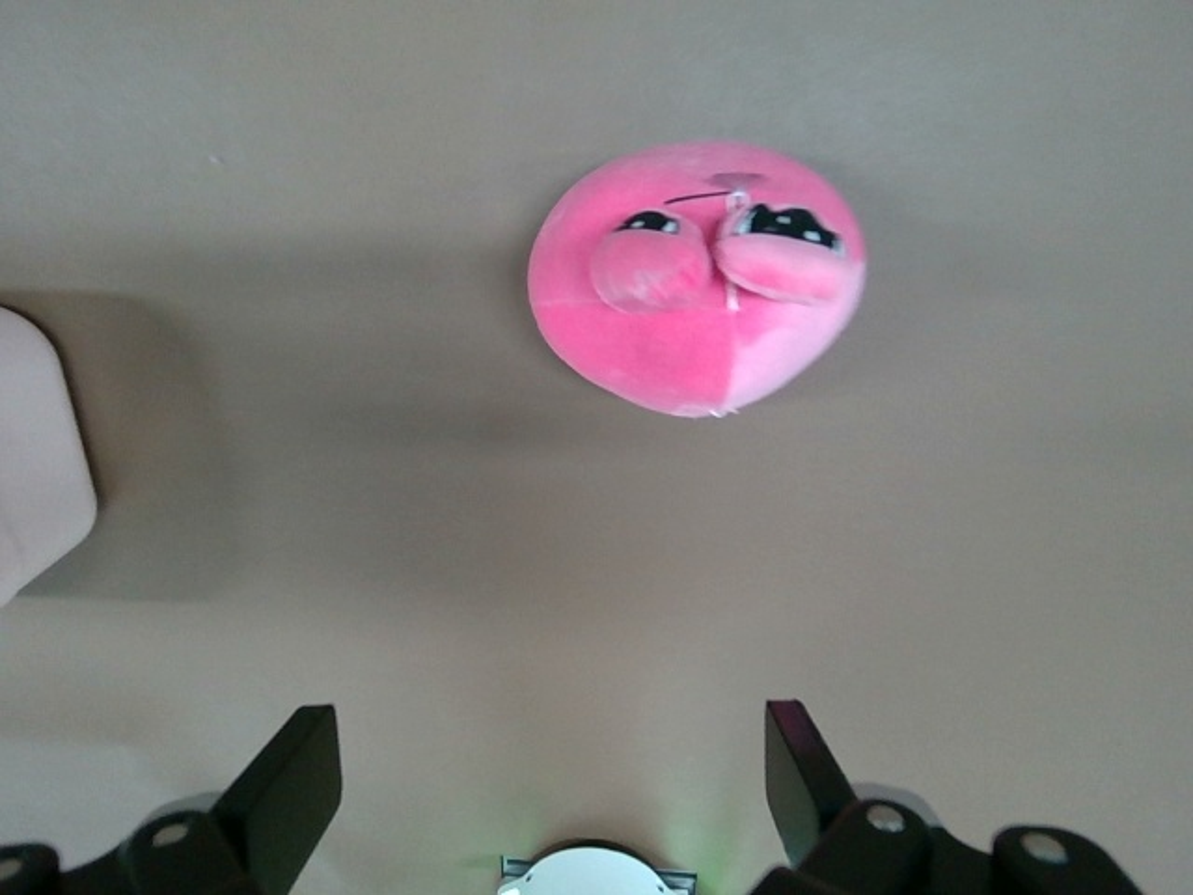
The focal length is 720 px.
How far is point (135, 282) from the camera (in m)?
0.509
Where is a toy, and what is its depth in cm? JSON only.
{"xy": [694, 278], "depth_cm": 30.7}
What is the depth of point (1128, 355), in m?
0.476
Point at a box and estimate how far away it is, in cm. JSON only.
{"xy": [40, 468], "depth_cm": 49.7}
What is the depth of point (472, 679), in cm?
61.4
